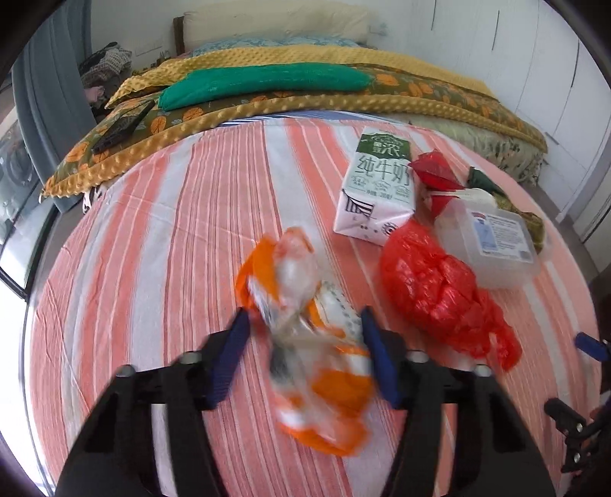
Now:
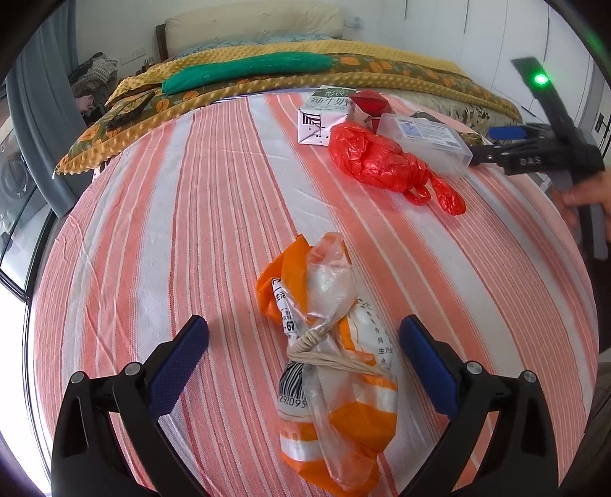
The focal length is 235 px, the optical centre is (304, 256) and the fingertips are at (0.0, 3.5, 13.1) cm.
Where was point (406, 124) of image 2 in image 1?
[480, 223]
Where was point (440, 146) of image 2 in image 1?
[514, 263]
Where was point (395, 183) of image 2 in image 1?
[463, 346]
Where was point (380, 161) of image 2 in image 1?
[453, 318]
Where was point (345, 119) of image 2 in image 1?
[408, 218]
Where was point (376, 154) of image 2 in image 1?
[451, 305]
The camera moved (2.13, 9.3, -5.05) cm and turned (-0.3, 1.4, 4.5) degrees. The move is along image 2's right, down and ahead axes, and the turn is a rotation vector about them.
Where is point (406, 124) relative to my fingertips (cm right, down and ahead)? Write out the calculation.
Match in image 1: (480, 223)
Lens distortion: too large to triangulate
Depth by eye ≈ 18.5 cm
Right of the camera ≈ 9.8 cm
Down from the camera ≈ -12.7 cm
Offset = (right, down, depth) - fingertips = (9.8, -12.7, 18.5) - (0.0, 3.5, 13.1) = (9.8, -16.2, 5.4) cm
Between the fingers? no
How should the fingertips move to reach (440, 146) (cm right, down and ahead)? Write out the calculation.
Match in image 1: (514, 263)
Lens distortion: too large to triangulate
Depth by eye ≈ 17.1 cm
Right of the camera ≈ 12.4 cm
Down from the camera ≈ -10.0 cm
Offset = (right, down, depth) - fingertips = (12.4, -10.0, 17.1) - (0.0, 3.5, 13.1) = (12.4, -13.5, 4.0) cm
Between the fingers? no
